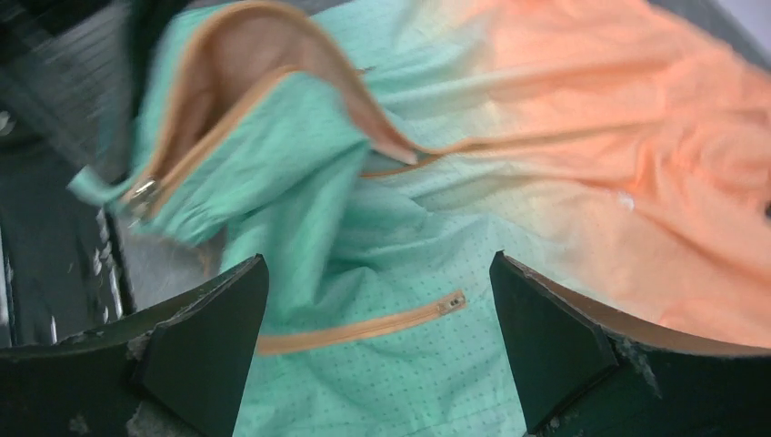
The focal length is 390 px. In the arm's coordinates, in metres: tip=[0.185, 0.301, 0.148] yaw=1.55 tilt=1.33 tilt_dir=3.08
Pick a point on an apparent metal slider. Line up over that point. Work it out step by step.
Apparent metal slider: at (141, 193)
Going straight down, the gripper lands at: (351, 324)
Offset right in the picture ≈ -0.109 m
Offset up in the picture ≈ 0.041 m
Picture right, in the arm's axes = (cos(yaw), sin(yaw)) = (cos(1.55), sin(1.55)) = (0.021, 1.000)
Picture up, in the arm's axes = (-sin(yaw), cos(yaw)) = (-1.000, 0.021)
Move = offset right × picture right + offset up × picture up = -0.109 × (0.021, 1.000) + 0.041 × (-1.000, 0.021) = (-0.043, -0.108) m
New position = tip + move = (0.185, 0.301) + (-0.043, -0.108) = (0.142, 0.193) m
Length of the move = √((-0.043)² + (-0.108)²) = 0.116 m
Already lined up (within 0.02 m)? 0.116 ≥ 0.02, so no
